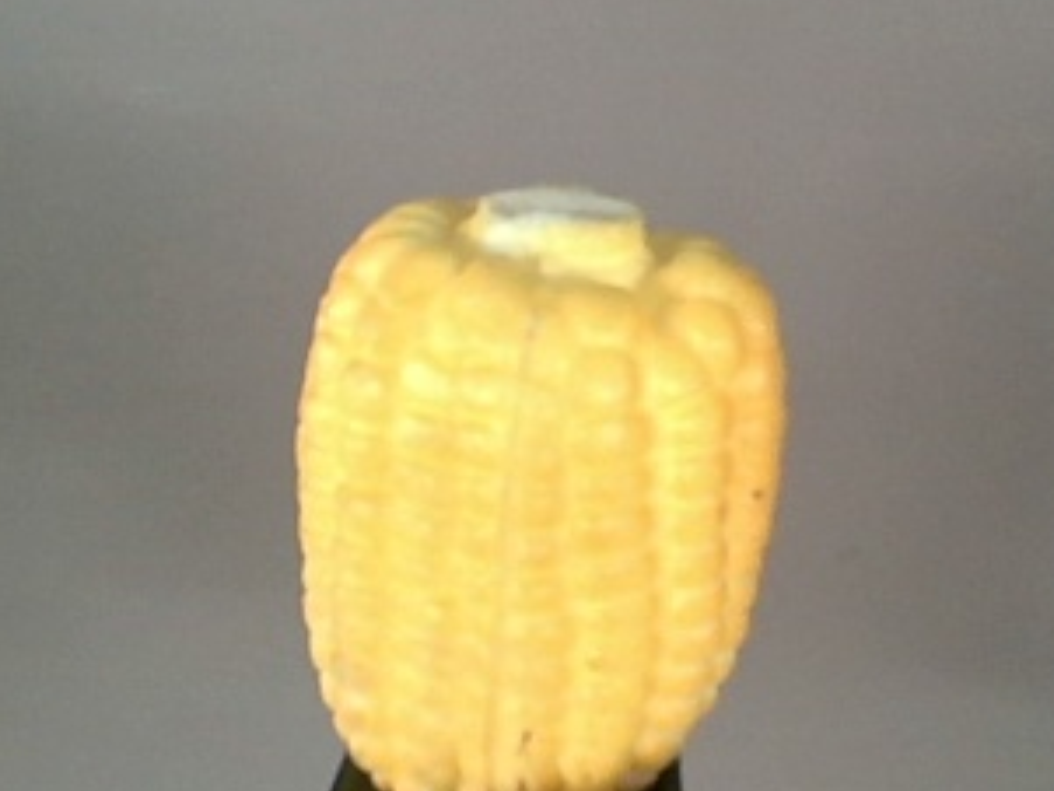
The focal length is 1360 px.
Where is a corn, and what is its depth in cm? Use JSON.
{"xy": [544, 376], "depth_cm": 12.2}
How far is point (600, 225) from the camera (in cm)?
13.1
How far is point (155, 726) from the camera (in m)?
0.524
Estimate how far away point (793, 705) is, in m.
0.480
